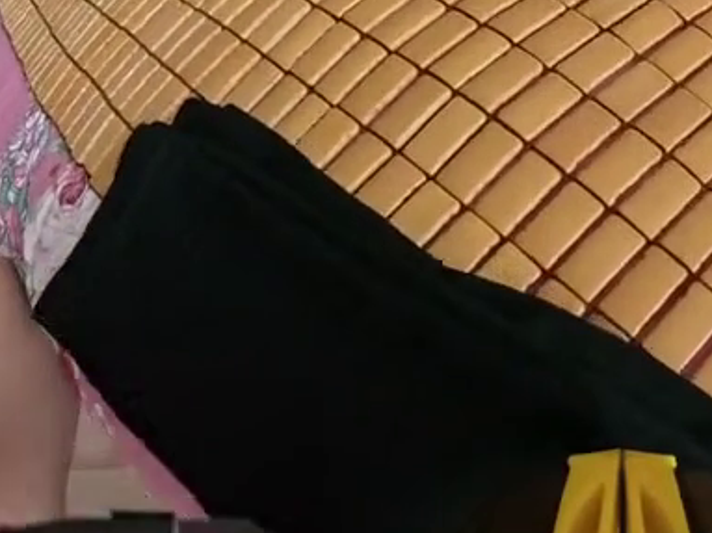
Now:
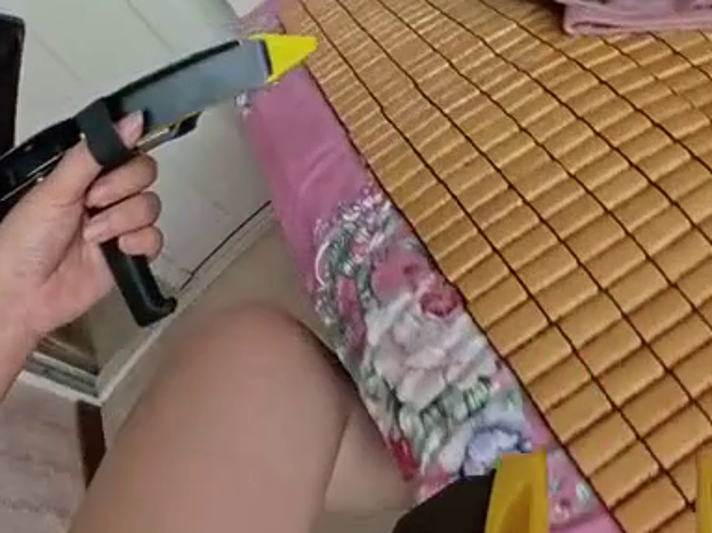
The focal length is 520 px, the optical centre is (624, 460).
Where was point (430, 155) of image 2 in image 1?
[79, 52]
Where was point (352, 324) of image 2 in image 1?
[16, 247]
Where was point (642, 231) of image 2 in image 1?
[257, 33]
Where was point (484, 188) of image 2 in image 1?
[117, 59]
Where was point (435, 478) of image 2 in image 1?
[84, 379]
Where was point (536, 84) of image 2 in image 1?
out of view
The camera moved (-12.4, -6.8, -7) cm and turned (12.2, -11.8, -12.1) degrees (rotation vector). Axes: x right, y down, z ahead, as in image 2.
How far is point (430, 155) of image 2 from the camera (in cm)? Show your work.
Match in image 1: (79, 52)
Lens distortion: too large to triangulate
Estimated depth: about 38.3 cm
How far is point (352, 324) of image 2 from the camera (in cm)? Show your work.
Match in image 1: (16, 247)
Lens distortion: too large to triangulate
Estimated depth: about 36.8 cm
